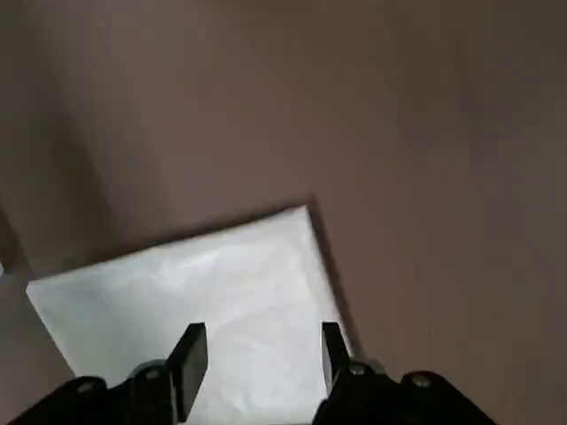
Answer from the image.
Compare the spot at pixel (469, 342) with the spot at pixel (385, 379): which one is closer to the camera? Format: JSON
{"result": "spot at pixel (385, 379)"}

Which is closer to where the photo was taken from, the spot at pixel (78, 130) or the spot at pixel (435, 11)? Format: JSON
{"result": "spot at pixel (435, 11)"}

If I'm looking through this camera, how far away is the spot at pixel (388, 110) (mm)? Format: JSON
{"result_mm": 315}

